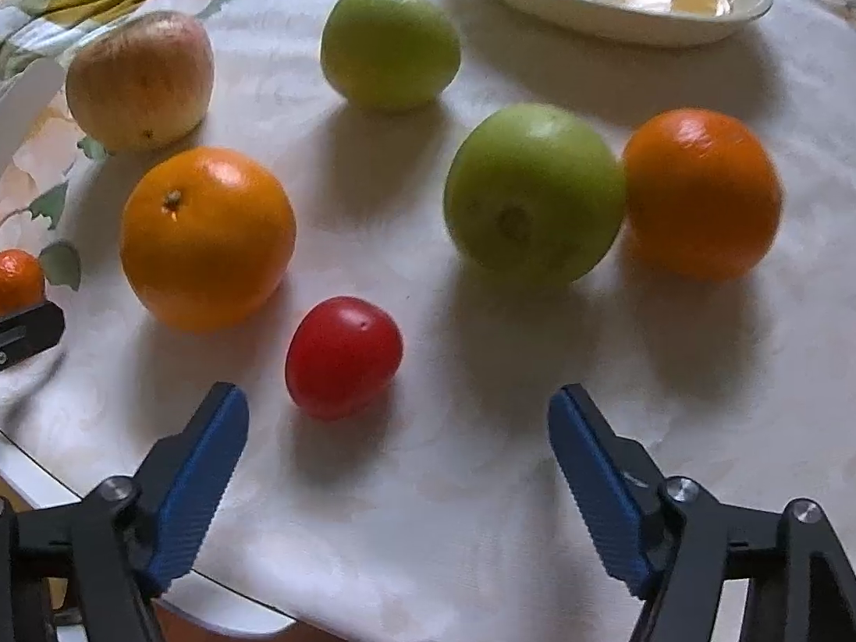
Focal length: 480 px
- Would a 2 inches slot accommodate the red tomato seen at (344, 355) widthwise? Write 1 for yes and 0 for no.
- 1
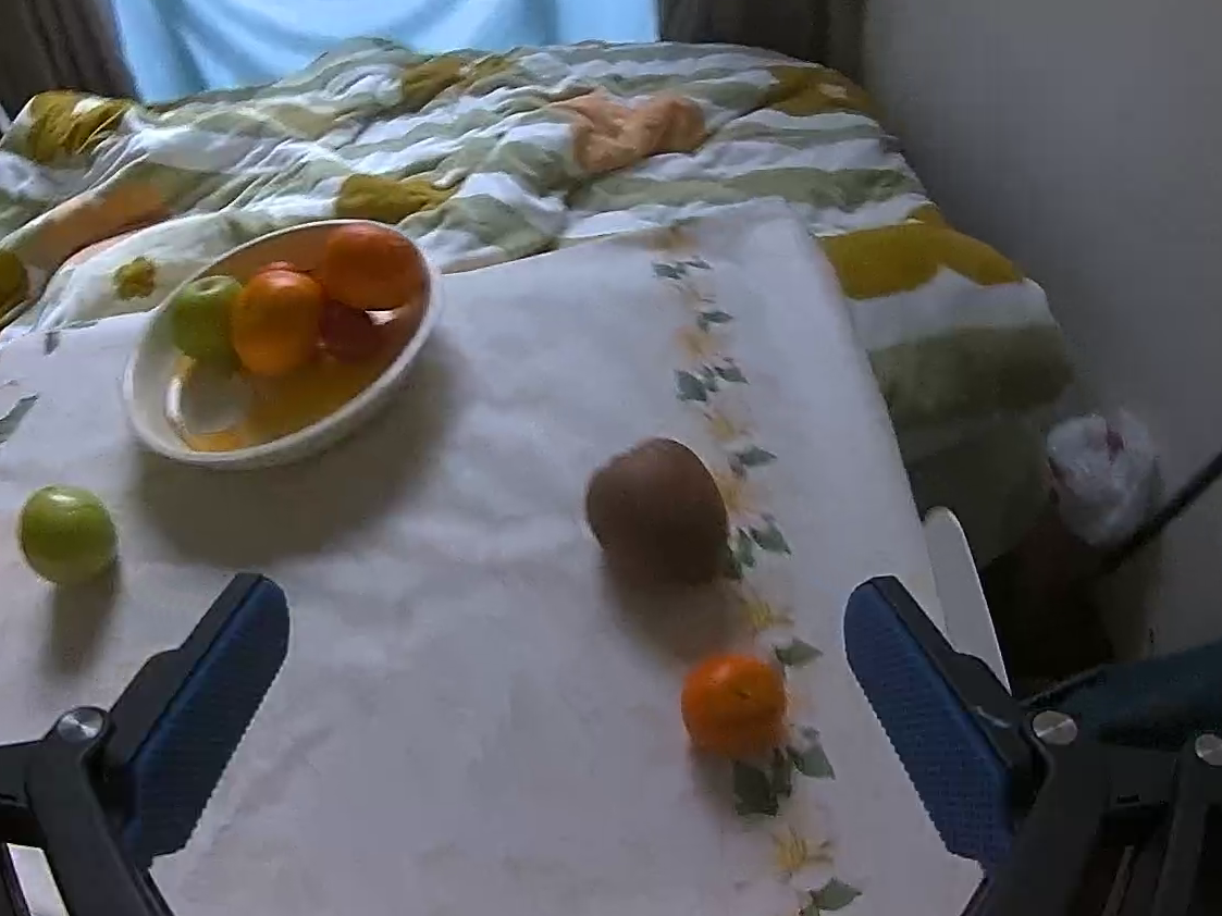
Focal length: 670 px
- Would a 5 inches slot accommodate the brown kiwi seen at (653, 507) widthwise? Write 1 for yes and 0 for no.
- 1
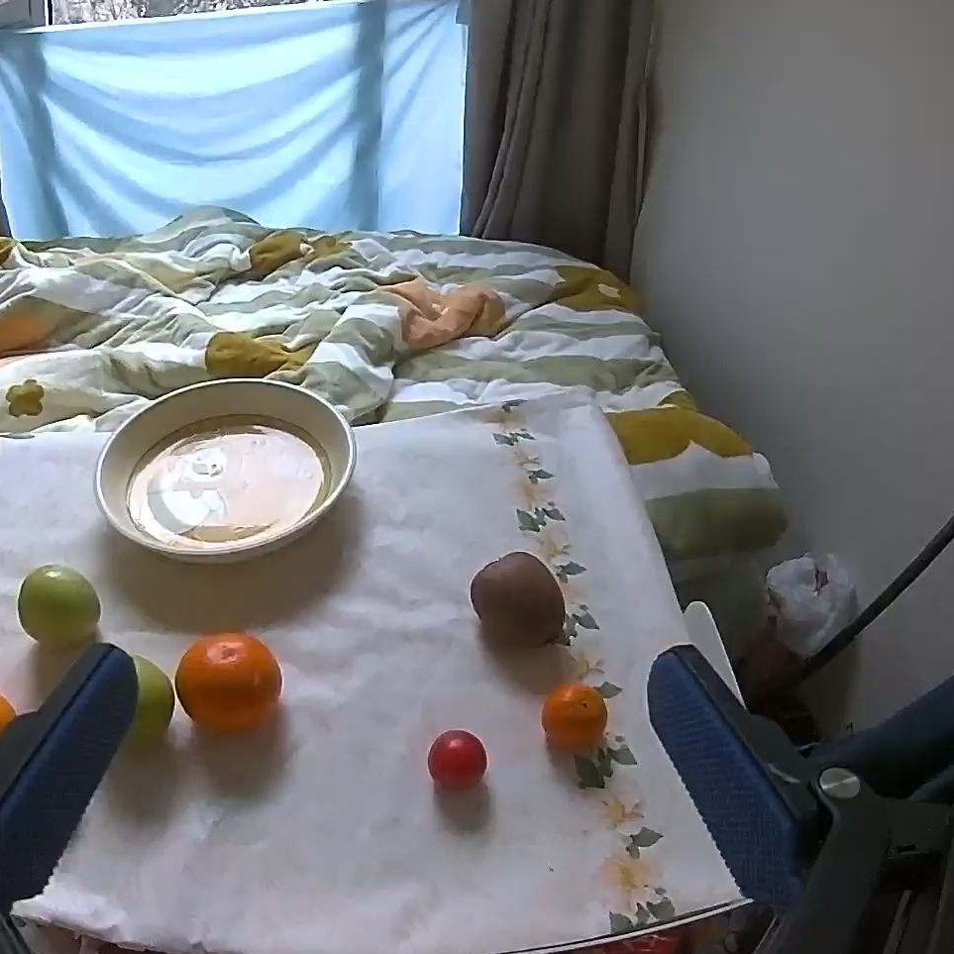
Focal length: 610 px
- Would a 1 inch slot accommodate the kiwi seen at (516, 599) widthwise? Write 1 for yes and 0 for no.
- 0
